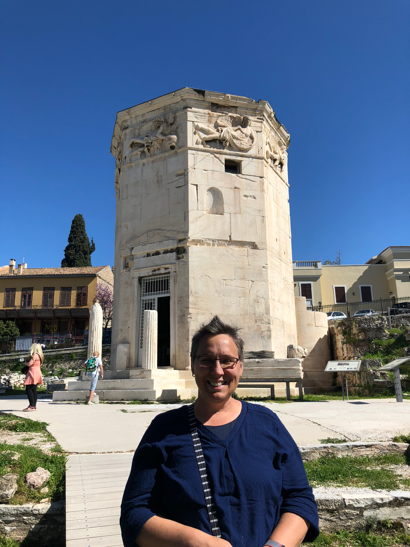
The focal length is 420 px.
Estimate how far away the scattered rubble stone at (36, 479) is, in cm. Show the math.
Opposite edges: (26, 484), (49, 471)
Real size ~ 27.3 cm
Size in the image = sqrt((49 - 26)**2 + (484 - 471)**2) = 26 px
Distance = focal length * real size / size in the image = 420 * 27.3 / 26 = 441.0 cm
